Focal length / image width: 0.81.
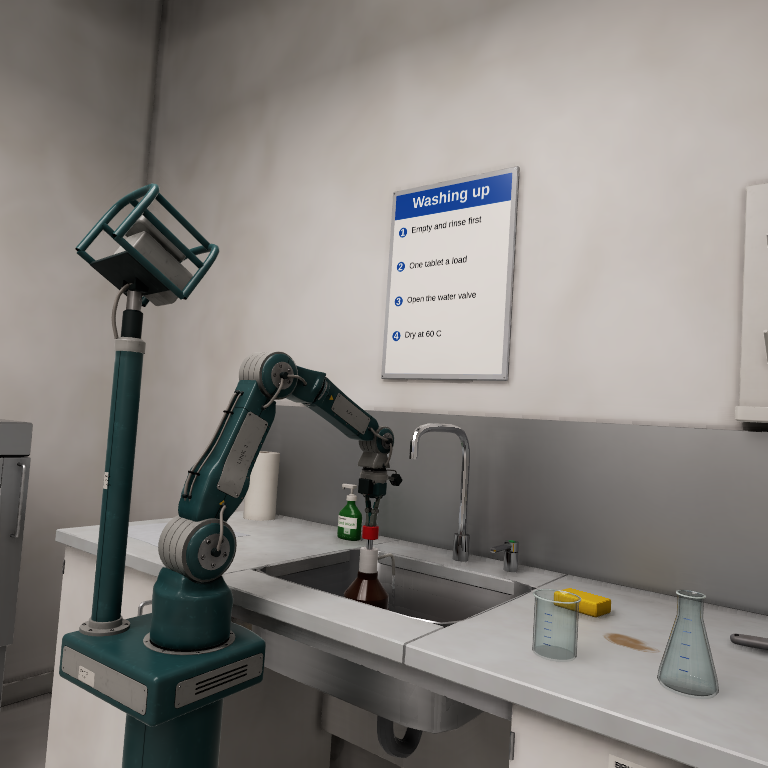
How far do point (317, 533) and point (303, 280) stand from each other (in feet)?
3.064

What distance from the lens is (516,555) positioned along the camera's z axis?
1.622 metres

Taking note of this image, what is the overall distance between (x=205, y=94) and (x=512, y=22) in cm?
152.2

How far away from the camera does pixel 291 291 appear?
7.760ft

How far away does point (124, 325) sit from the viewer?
48.07 inches

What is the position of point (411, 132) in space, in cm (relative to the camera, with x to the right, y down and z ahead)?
(9.2, -83.8, 208.3)

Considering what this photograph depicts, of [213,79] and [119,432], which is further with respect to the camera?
[213,79]

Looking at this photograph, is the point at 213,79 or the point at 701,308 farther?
the point at 213,79

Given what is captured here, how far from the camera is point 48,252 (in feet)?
8.796

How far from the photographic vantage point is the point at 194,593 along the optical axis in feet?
3.703

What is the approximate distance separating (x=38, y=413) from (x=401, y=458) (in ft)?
5.492

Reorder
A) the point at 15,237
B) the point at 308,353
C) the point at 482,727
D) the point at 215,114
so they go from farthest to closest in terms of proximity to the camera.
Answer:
1. the point at 215,114
2. the point at 15,237
3. the point at 308,353
4. the point at 482,727

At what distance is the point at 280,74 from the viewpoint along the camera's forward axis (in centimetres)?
251.0

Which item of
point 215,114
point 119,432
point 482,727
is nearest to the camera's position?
point 119,432

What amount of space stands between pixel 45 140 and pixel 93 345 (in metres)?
0.890

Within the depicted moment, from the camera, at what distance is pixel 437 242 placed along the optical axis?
6.453 ft

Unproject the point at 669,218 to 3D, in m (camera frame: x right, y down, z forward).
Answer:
(0.715, -0.414, 1.565)

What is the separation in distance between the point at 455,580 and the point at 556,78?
1423mm

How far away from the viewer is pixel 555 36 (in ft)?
5.892

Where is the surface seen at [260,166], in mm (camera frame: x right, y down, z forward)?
(-501, -883, 2537)

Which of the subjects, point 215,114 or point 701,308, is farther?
point 215,114

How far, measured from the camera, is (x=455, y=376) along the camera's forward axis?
6.188 feet

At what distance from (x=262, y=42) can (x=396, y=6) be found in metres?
0.703
